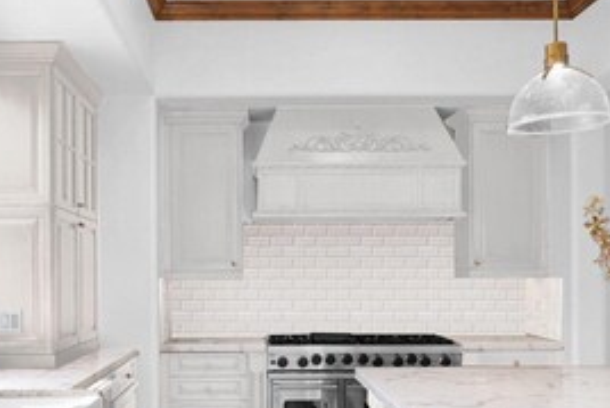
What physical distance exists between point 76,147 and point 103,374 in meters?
1.29

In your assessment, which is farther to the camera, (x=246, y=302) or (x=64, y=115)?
(x=246, y=302)

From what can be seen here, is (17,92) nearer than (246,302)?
Yes

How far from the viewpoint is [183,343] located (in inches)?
195

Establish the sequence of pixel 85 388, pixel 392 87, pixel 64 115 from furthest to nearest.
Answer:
pixel 392 87 → pixel 64 115 → pixel 85 388

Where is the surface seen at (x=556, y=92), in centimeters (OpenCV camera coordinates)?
(83, -36, 271)

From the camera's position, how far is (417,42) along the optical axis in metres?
4.82

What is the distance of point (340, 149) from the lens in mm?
5100

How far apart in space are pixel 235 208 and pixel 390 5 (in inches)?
61.0

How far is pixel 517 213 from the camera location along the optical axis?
5273mm

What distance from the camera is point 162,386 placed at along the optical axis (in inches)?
189

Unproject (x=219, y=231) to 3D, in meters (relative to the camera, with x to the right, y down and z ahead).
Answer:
(-0.56, 0.18, 5.09)

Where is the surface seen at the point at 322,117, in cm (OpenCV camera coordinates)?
(10, -55, 514)

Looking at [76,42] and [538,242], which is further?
[538,242]

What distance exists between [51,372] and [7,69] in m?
1.47

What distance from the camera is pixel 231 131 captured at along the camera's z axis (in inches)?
202

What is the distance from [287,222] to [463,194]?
1.18 meters

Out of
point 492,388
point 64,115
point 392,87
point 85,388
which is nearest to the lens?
point 492,388

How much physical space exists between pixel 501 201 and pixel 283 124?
5.00 feet

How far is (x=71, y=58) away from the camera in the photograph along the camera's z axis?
4.02 m

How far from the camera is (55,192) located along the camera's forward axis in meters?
3.80

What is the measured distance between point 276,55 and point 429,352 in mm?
2050

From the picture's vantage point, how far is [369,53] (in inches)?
188
